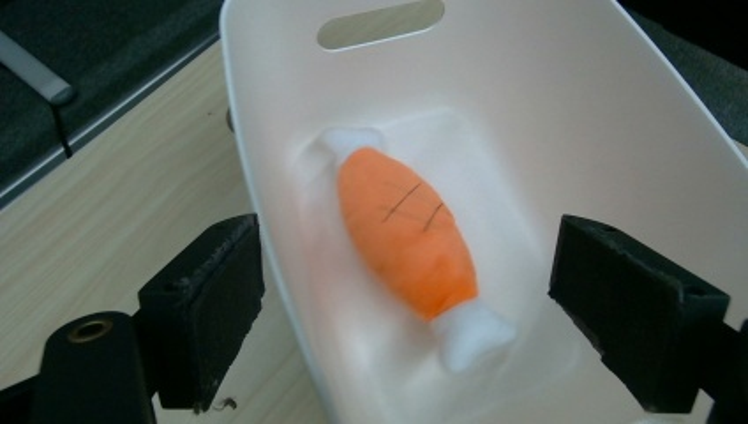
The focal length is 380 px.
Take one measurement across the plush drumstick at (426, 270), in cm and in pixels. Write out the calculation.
Physical size ≈ 18.3 cm
Opposite edges: (345, 129), (476, 357)
Size in the image = √((476 - 345)² + (357 - 129)²) = 263 px
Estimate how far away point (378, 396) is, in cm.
24.8
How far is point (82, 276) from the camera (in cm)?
26.8
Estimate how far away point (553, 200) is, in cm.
27.6
